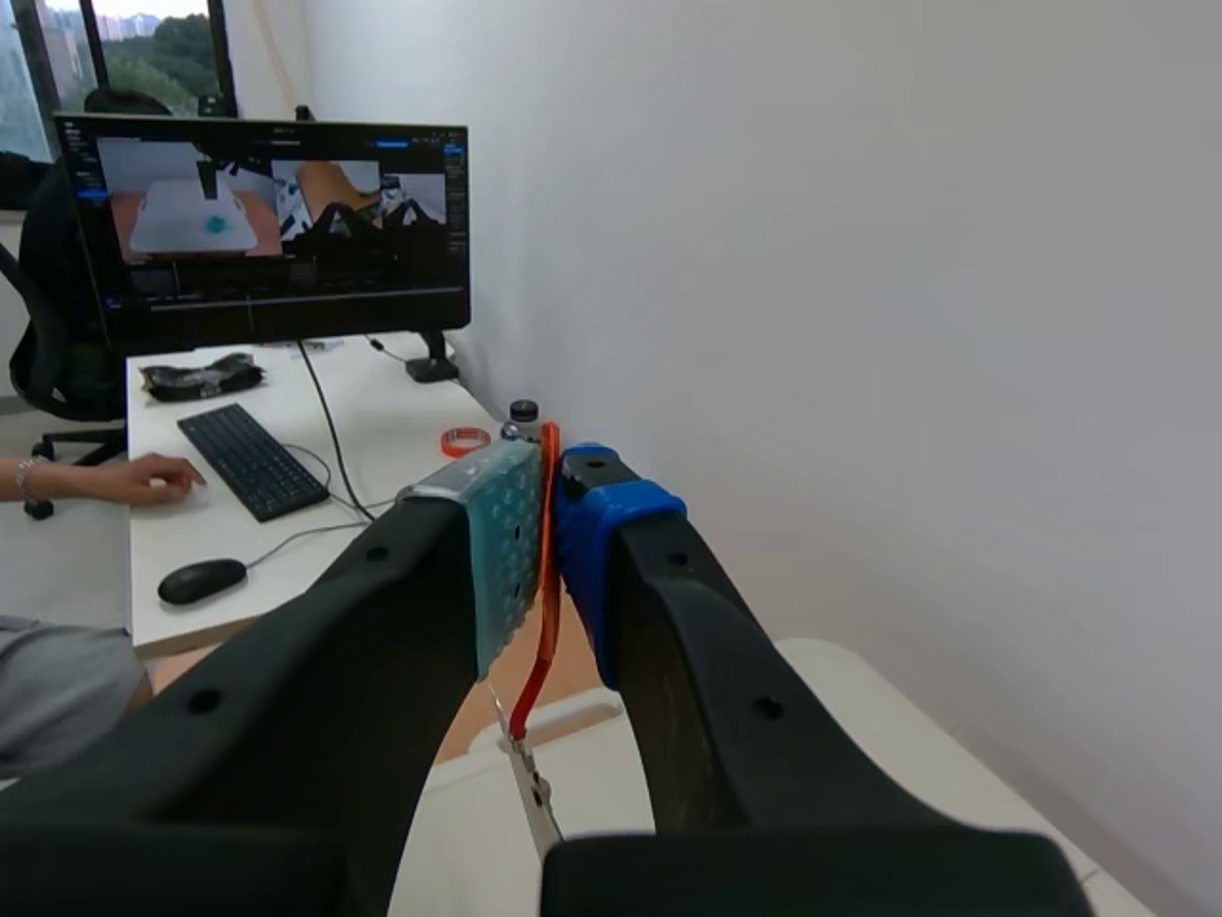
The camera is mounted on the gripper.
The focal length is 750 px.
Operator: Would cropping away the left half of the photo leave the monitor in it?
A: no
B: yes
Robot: A
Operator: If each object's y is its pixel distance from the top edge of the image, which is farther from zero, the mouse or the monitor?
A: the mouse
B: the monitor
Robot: A
